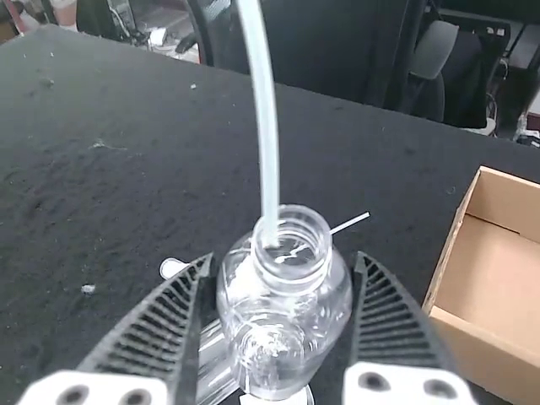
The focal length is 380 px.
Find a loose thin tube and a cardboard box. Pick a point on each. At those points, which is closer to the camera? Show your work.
Loose thin tube: pixel (348, 223), depth ≈ 33.3 cm
Cardboard box: pixel (494, 270), depth ≈ 29.6 cm
Compare the depths: 29.6 < 33.3
Answer: cardboard box
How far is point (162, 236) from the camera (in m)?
0.33
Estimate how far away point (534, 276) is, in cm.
29.2
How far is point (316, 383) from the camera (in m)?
0.25
